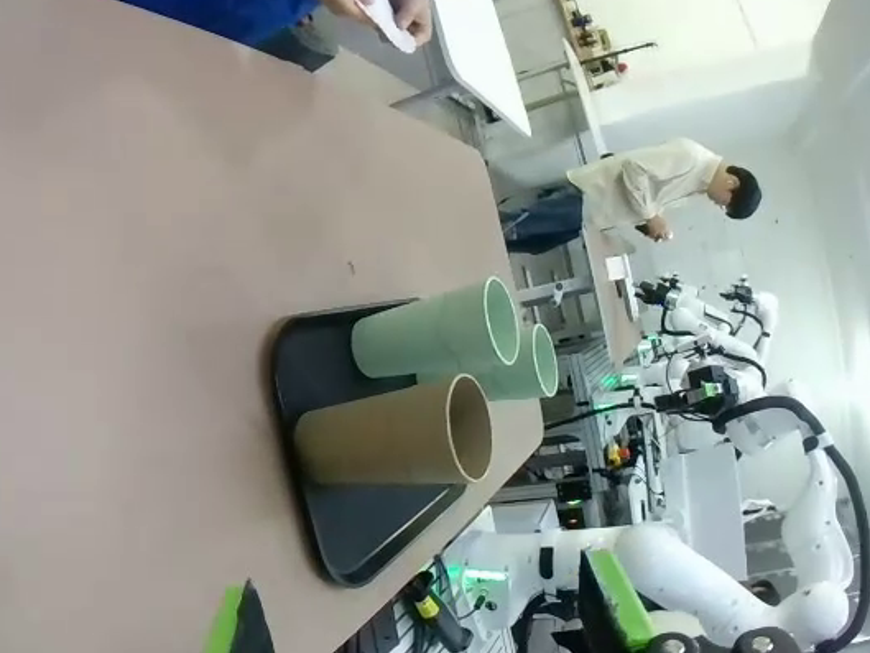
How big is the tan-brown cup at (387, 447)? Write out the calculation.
True span ~ 16.6 cm
Edge pixels: (304, 467), (491, 422)
Span in the image = sqrt((491 - 304)**2 + (467 - 422)**2) = 192 px
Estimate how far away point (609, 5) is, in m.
4.426
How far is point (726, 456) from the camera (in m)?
2.350
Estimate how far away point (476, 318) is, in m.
0.541
